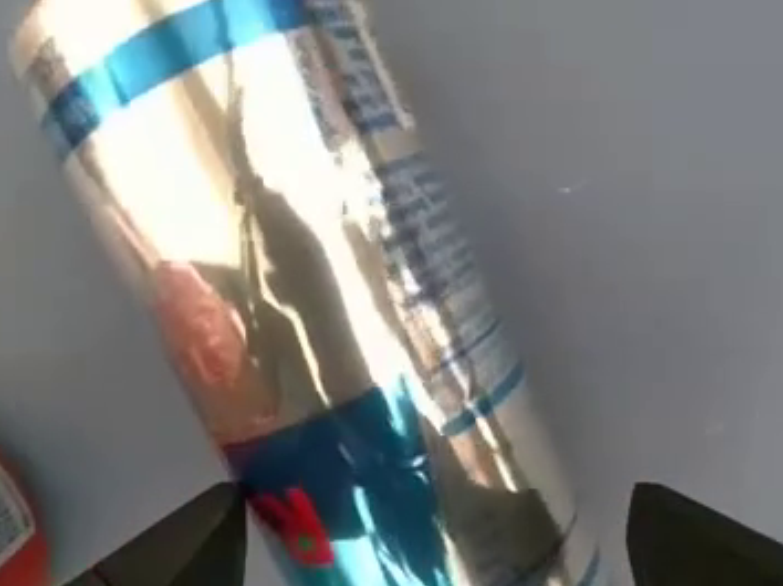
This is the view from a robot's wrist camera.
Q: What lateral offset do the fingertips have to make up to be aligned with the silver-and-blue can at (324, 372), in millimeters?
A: Left 17 millimeters
